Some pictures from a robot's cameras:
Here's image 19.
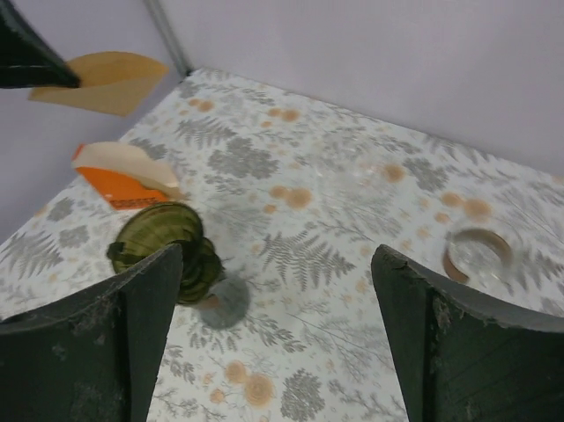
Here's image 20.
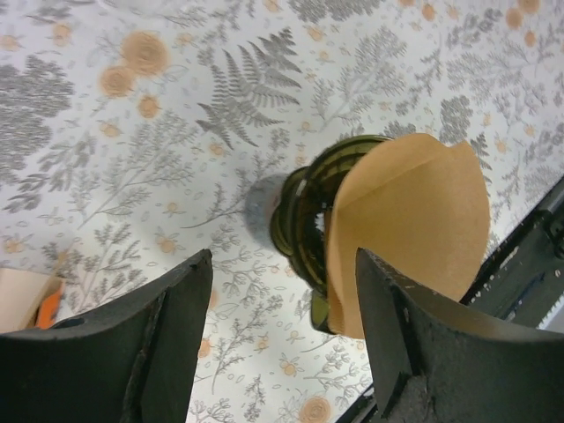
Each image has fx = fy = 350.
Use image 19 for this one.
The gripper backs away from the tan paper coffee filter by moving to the right.
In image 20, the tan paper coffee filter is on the right.
